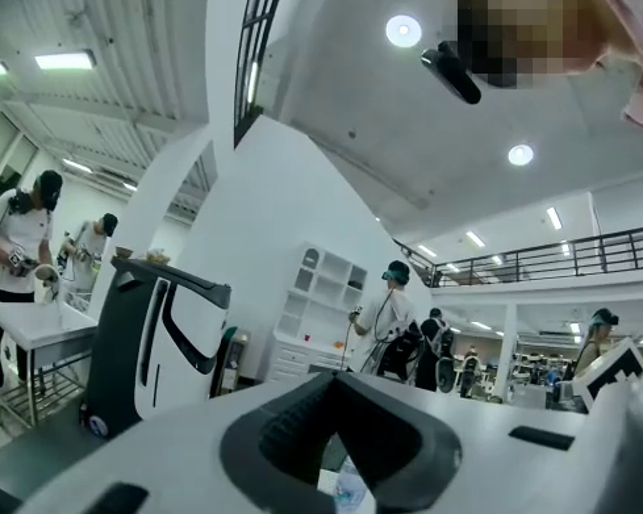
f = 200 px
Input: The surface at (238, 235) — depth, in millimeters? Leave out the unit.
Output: 2265
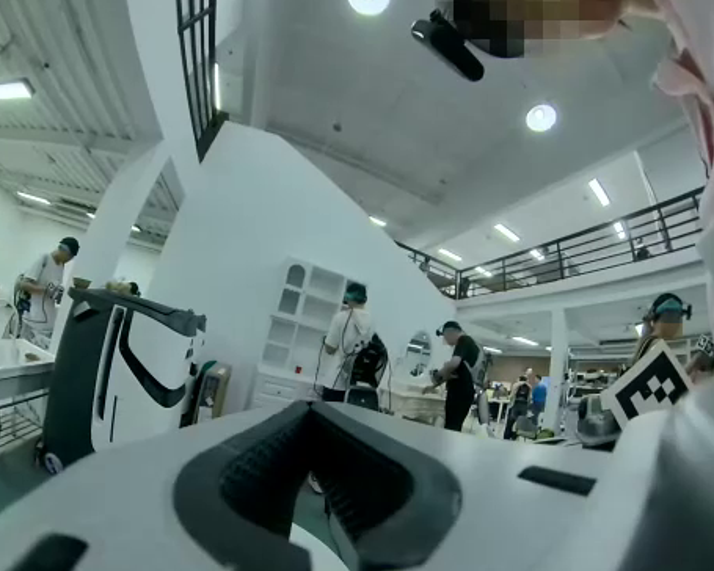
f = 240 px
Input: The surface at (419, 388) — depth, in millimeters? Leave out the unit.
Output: 2772
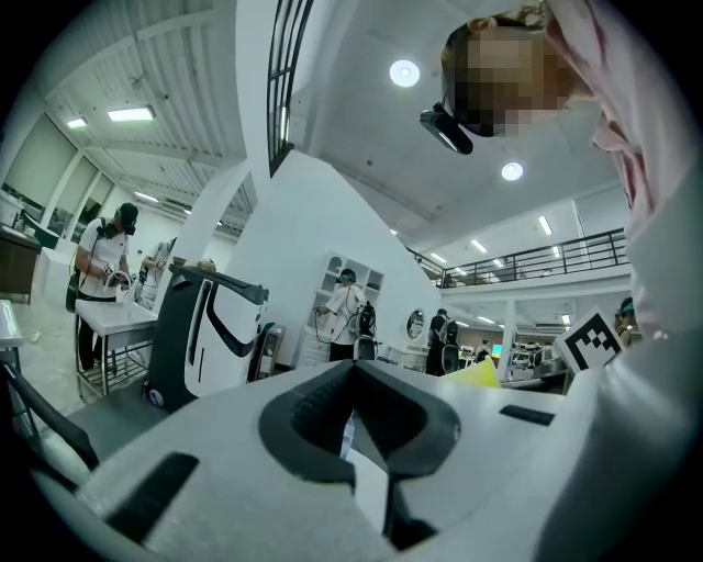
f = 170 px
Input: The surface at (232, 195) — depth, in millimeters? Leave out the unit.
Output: 1466
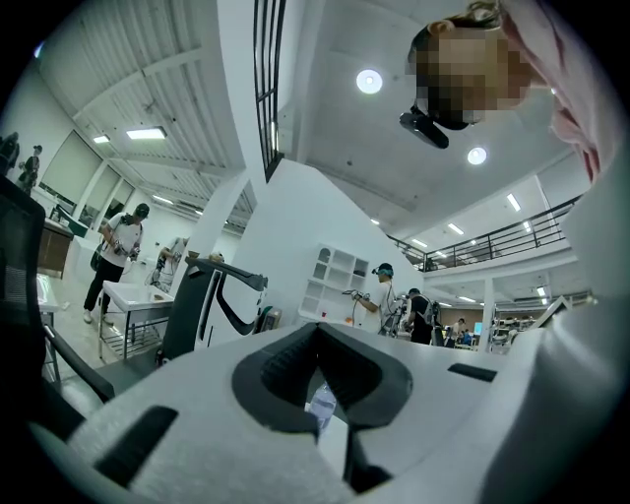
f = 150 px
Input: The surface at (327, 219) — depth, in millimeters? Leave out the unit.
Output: 2750
